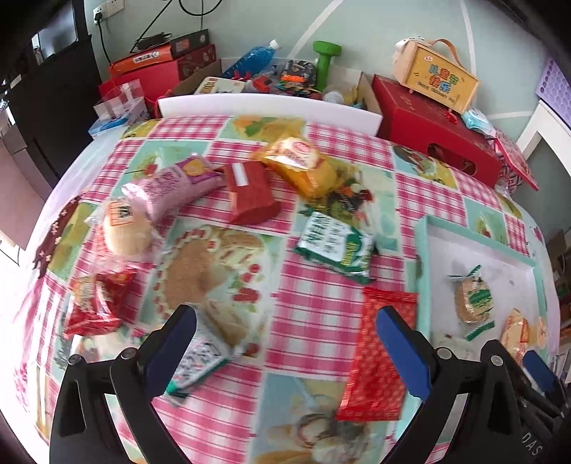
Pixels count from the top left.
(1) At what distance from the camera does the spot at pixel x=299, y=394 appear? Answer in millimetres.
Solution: 144
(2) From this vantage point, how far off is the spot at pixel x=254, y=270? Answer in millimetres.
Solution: 193
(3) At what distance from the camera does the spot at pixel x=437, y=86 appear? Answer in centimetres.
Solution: 32.7
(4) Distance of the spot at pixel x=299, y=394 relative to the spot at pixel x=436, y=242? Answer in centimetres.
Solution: 22.0
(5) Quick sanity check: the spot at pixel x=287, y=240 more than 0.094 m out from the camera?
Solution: Yes
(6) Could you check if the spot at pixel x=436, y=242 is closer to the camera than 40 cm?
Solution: Yes
